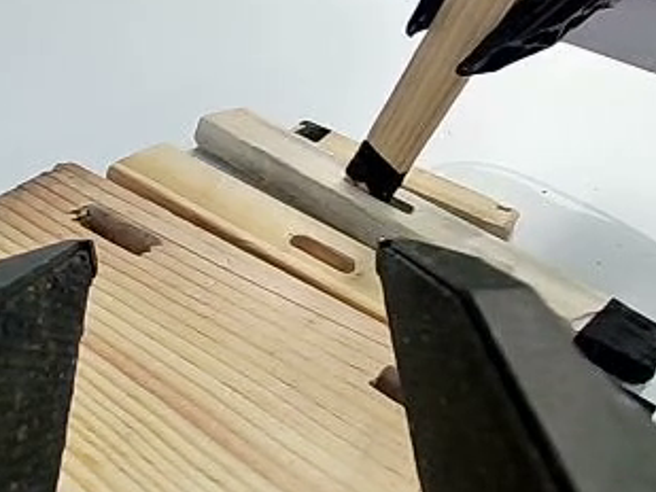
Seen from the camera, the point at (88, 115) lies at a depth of 35.5 cm.
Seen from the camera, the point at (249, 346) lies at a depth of 22.0 cm.
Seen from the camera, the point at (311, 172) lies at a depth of 31.7 cm.
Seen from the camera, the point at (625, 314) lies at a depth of 29.5 cm.
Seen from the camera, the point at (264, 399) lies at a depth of 20.4 cm.
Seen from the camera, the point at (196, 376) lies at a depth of 20.4 cm.
